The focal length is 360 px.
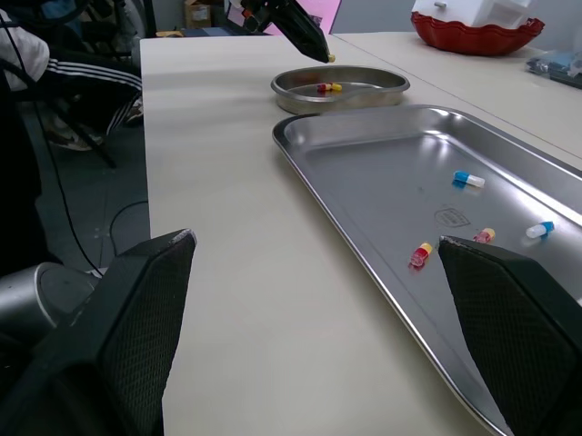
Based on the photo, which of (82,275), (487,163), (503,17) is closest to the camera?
(487,163)

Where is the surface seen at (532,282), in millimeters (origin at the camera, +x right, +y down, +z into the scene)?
(47, 12, 68)

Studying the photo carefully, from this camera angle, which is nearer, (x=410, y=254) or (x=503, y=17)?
(x=410, y=254)

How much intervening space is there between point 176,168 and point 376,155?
6.98 inches

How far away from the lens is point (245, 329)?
0.572ft

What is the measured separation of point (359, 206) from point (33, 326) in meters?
0.292

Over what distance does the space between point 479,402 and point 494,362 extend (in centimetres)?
6.7

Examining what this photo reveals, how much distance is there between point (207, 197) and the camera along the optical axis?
0.867 ft

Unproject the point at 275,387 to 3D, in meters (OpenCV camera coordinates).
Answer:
(-0.006, 0.071, 0.151)

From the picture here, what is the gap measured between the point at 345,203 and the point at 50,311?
28.0 centimetres

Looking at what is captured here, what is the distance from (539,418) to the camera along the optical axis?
63 mm

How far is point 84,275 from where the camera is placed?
1.270 feet

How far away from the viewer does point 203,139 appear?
340 millimetres

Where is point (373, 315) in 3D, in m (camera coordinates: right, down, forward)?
(0.043, 0.049, 0.183)

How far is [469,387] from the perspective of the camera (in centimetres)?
13.2

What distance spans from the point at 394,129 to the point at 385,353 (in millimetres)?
252

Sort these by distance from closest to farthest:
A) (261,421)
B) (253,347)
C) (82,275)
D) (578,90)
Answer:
1. (261,421)
2. (253,347)
3. (82,275)
4. (578,90)

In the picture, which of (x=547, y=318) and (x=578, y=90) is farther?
(x=578, y=90)

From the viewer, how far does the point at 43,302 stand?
31.7cm

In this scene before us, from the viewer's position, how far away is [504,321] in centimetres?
7.2

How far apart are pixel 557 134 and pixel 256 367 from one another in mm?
420

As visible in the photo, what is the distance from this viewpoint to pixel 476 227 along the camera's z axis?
0.813 ft

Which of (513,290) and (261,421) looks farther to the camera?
(261,421)
